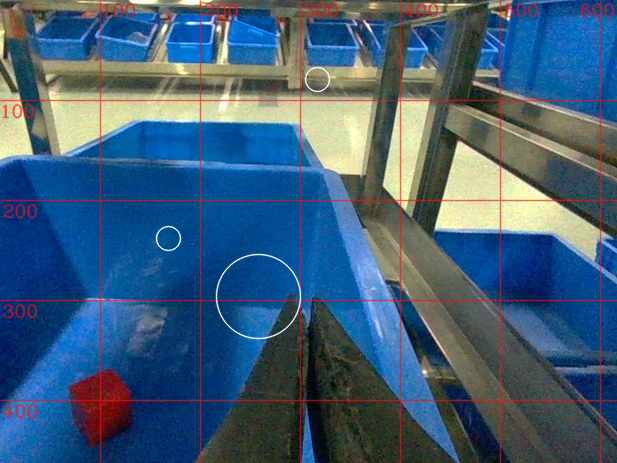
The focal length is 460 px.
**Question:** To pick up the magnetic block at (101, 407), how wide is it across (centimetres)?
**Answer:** 4.9

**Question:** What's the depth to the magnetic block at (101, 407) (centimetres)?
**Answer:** 35.1

